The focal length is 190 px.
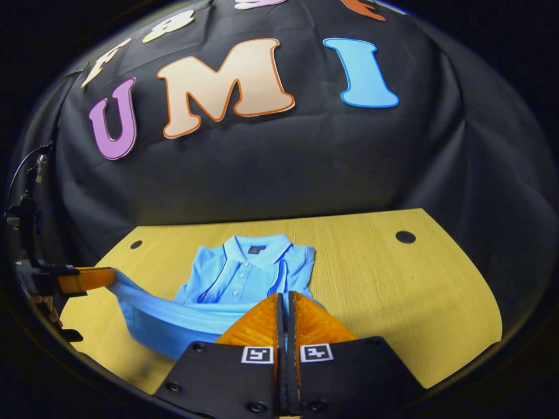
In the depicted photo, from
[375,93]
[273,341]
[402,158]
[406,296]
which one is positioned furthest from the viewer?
[402,158]

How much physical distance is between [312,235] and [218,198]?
28.6cm

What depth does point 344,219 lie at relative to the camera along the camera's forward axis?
1.626 ft

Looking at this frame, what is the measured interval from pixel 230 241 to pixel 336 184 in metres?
0.322

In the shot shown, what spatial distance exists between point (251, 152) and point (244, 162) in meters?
0.035

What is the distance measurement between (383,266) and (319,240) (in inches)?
6.59

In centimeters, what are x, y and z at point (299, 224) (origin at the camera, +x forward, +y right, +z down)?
(50.1, 5.3, 4.7)

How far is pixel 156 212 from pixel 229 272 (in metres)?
0.409

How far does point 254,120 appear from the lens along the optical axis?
40.1 cm

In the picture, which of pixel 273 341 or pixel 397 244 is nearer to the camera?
pixel 273 341

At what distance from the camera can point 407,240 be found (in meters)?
0.367

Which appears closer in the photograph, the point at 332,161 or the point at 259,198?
the point at 332,161

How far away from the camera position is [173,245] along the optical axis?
1.537 feet

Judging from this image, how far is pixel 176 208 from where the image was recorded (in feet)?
1.769

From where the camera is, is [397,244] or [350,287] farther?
[397,244]

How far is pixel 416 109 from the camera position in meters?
0.348

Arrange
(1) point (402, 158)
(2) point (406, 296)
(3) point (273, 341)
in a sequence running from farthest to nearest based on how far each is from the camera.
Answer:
(1) point (402, 158) → (2) point (406, 296) → (3) point (273, 341)

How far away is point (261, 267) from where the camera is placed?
0.362 m

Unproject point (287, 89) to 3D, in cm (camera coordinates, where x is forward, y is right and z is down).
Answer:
(36.0, 1.7, -33.0)

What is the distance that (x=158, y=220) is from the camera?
56.9 centimetres

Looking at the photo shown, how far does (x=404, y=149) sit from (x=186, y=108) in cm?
61.1

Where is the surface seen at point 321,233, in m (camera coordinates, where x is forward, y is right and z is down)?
(0.454, 0.106, 0.067)

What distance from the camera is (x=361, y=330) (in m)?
0.203
